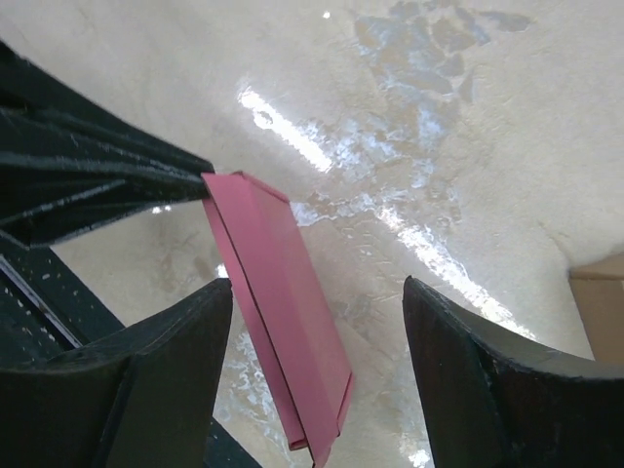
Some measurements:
Must the small brown cardboard box near 597,283 go left or right to be in the horizontal centre of the picture?
Answer: Left
Is the straight-line separation between the pink-red card paper box near 302,356 and the gripper's fingertips more than 10 centimetres? Write 1 for yes and 0 for no.
Answer: 0
To bring the pink-red card paper box near 302,356 over to the small brown cardboard box near 597,283, does the robot need to move it down or up in the image?
Answer: Up
Would the fingertips overshoot the level of the small brown cardboard box near 597,283 were the gripper moved 2 centimetres forward along its axis? Write 1 for yes and 0 for no.
Answer: 0
